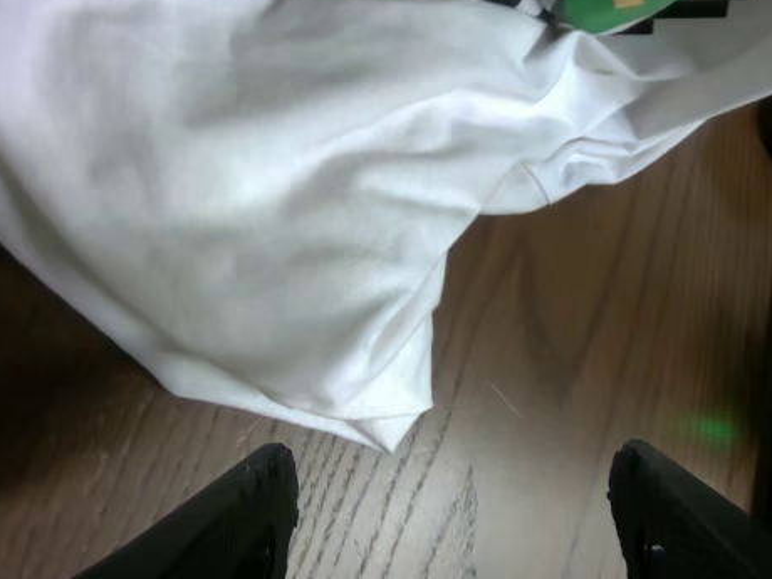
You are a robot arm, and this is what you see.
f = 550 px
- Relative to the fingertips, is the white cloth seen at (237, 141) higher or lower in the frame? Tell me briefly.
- The white cloth seen at (237, 141) is higher in the frame.
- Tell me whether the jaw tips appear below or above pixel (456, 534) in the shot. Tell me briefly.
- In the shot, the jaw tips are above pixel (456, 534).
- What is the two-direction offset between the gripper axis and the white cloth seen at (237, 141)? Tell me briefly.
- It's 5.4 centimeters to the left and 4.3 centimeters up.
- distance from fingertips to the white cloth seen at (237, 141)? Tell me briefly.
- The white cloth is 9.6 centimeters away.
